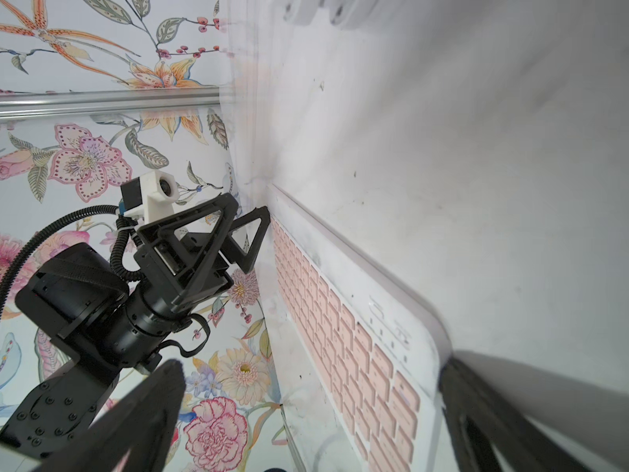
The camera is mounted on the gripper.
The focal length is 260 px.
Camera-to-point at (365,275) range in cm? 13
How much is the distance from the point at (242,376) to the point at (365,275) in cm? 62
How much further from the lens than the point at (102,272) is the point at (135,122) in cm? 35
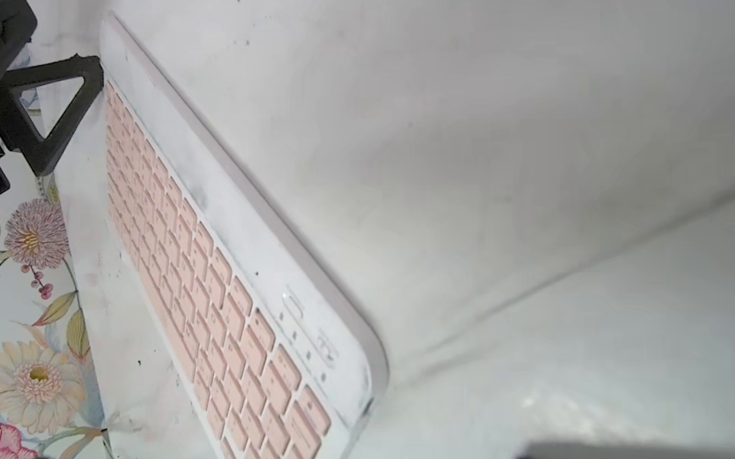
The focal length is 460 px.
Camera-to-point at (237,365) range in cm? 20
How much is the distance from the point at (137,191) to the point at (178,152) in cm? 8
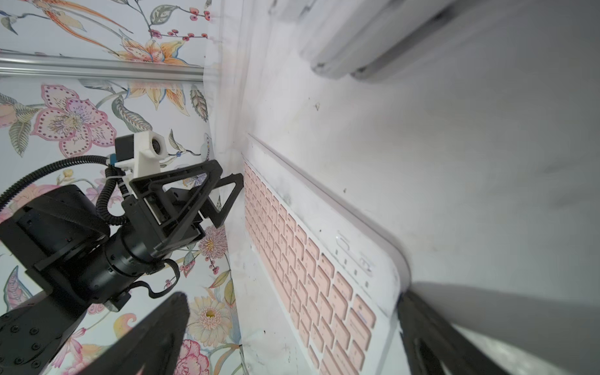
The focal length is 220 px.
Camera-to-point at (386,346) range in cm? 11
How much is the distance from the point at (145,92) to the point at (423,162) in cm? 70
